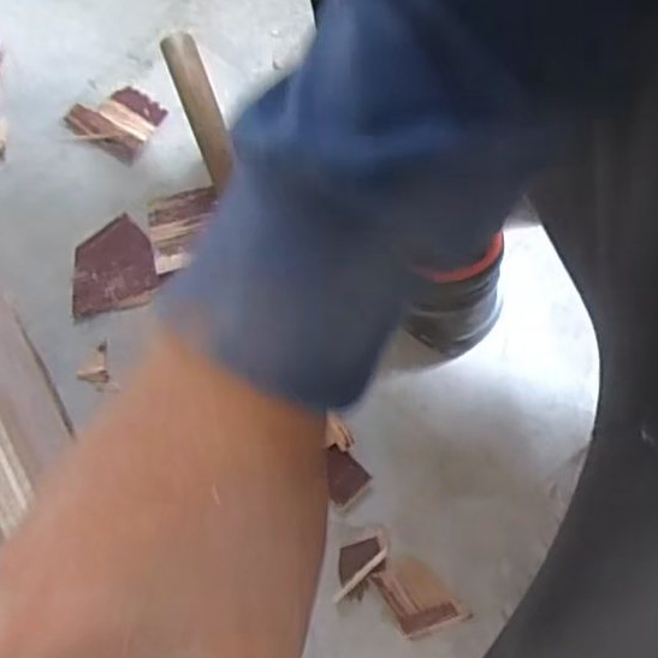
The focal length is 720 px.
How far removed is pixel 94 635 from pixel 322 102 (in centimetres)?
13.6

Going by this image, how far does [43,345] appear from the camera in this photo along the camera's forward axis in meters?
0.649

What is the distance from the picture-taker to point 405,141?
0.552 ft

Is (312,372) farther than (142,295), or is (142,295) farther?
(142,295)

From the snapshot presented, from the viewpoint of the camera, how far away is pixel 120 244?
67.8 cm

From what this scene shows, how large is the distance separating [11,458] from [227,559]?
218 mm

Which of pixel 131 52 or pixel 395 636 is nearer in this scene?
pixel 395 636

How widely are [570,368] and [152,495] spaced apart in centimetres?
54.1

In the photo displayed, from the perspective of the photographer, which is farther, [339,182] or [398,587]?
[398,587]

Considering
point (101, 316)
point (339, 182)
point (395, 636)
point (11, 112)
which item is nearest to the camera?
point (339, 182)

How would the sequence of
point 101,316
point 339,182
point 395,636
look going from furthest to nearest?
point 101,316 > point 395,636 > point 339,182

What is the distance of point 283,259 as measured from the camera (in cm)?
17.4

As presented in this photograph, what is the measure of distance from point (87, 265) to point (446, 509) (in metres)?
0.393

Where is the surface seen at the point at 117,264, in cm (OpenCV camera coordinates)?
(-19.7, -6.0, 67.3)

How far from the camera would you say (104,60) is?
0.747 m

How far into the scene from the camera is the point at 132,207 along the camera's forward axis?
0.691m

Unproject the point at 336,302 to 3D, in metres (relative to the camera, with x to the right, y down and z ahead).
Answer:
(0.002, -0.006, 0.176)

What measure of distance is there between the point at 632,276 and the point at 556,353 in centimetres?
39.3

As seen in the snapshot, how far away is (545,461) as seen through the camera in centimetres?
63.8

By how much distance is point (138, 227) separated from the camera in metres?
0.683

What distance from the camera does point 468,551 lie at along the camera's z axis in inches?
24.10

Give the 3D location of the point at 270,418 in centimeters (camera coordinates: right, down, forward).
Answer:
(-1.4, 2.2, 17.6)

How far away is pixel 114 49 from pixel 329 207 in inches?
26.49
